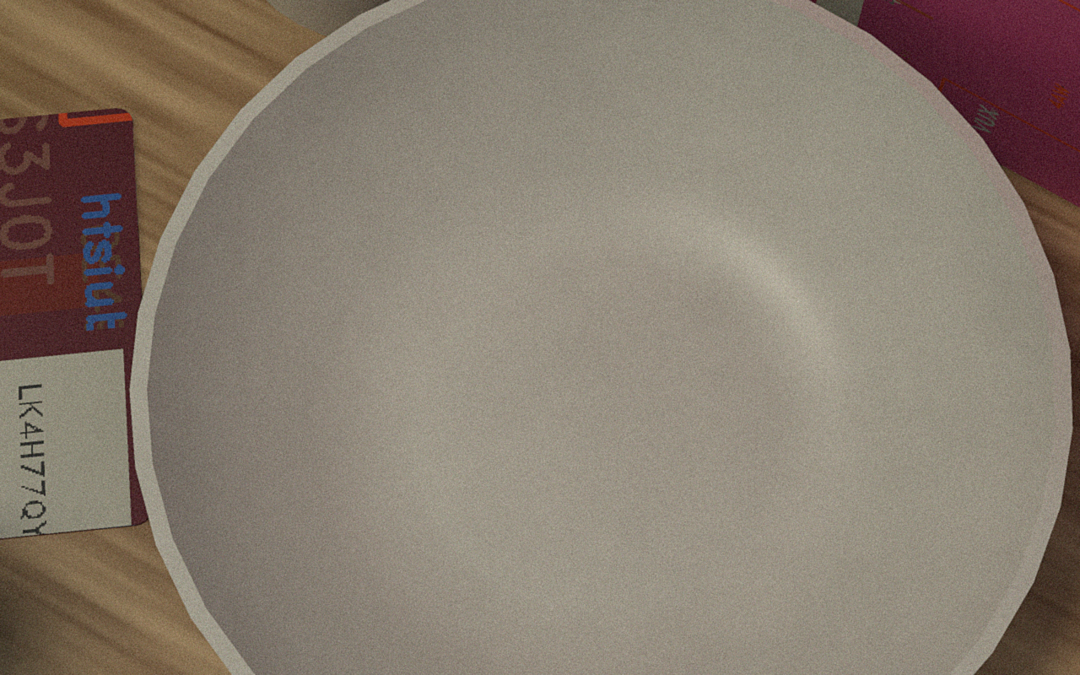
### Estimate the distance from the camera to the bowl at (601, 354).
44.9 cm.

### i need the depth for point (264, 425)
43.3 cm.

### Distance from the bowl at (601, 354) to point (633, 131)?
4.4 cm.

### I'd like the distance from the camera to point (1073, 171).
45.2 cm.

